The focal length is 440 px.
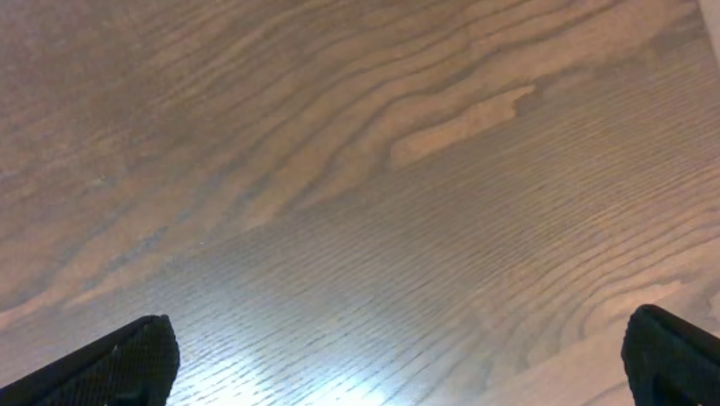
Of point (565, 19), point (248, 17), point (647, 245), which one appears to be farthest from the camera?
point (647, 245)

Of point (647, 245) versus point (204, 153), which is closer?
point (204, 153)

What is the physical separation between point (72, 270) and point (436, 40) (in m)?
0.278

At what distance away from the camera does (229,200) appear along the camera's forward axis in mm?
293

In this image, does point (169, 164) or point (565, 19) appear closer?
point (169, 164)

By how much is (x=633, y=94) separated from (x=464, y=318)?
0.211 m

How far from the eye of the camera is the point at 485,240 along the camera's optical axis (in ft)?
1.036

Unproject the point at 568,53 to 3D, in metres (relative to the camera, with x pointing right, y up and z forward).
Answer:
(0.153, 0.109, 0.310)

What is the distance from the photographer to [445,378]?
0.322m

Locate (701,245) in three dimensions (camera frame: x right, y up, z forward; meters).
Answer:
(0.275, -0.035, 0.338)

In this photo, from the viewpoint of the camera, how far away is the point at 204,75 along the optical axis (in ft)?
0.929

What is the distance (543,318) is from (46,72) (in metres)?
0.370

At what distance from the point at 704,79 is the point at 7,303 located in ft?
1.678

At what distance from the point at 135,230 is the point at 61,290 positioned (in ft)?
0.187

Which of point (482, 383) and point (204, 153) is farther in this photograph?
point (482, 383)

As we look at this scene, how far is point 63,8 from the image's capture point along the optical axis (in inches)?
10.64

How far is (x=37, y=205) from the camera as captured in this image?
0.918 feet

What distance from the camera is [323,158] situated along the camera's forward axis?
0.297 metres

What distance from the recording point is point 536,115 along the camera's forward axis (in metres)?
0.311

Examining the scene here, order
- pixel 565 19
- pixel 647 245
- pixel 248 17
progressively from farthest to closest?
pixel 647 245
pixel 565 19
pixel 248 17

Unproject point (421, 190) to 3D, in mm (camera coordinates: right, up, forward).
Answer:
(43, 9, 307)

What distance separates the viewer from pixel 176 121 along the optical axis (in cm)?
28.4

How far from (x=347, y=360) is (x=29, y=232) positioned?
8.51 inches
